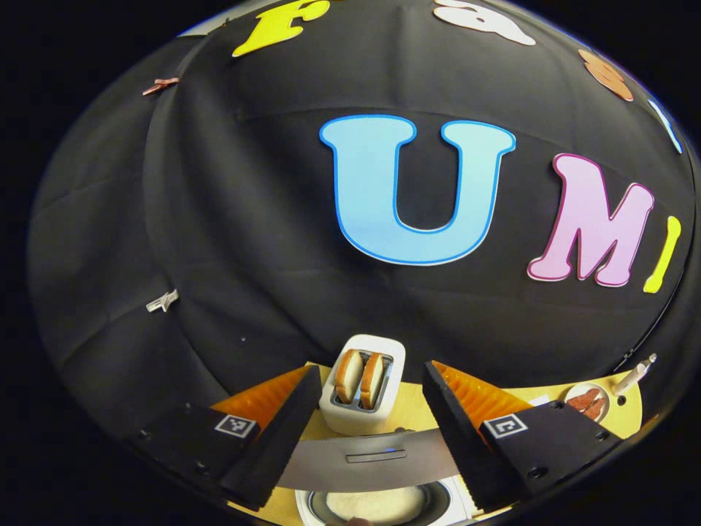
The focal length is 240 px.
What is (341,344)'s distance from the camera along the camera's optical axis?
21.95 inches

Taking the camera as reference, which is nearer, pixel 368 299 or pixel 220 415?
pixel 220 415

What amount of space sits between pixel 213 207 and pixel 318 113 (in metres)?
0.32

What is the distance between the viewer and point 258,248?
47.6cm

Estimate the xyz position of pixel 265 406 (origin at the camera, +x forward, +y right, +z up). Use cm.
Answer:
(9.2, -4.5, -8.2)

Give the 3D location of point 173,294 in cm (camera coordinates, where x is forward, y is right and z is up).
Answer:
(51.2, -50.1, -9.4)

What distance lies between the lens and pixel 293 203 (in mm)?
429

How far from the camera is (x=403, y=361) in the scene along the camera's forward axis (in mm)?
415

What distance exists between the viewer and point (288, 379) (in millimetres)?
125

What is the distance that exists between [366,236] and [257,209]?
0.23 metres

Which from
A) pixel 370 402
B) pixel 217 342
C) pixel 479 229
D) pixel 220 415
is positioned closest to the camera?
pixel 220 415

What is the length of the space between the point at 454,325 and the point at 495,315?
96mm

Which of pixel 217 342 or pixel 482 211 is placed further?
pixel 217 342

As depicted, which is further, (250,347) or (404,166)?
(250,347)

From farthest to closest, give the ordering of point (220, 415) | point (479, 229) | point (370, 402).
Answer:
point (479, 229)
point (370, 402)
point (220, 415)

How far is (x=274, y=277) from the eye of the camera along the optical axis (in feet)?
1.65

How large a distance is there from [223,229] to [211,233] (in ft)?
0.15

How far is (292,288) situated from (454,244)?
35.5 cm

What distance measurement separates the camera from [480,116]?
26.3cm

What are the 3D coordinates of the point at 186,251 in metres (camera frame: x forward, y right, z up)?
(0.499, -0.428, 0.036)

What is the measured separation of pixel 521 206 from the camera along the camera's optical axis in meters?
0.31

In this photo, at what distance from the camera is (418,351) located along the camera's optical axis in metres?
0.52

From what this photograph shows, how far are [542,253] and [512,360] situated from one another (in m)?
0.34
